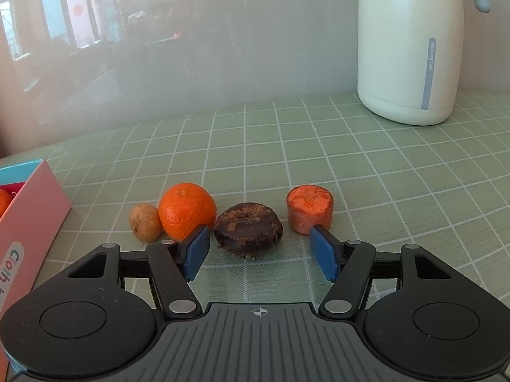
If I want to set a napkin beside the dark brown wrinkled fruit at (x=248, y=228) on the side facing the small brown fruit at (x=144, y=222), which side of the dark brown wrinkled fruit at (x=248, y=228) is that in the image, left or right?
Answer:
Left
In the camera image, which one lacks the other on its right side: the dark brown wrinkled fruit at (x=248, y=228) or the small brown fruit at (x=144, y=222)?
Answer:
The dark brown wrinkled fruit
